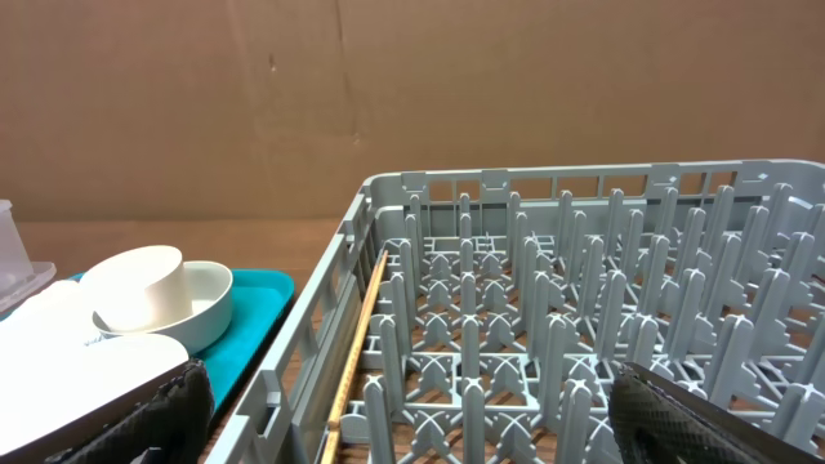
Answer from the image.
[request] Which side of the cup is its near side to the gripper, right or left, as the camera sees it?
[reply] right
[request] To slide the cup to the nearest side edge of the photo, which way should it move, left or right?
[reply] left
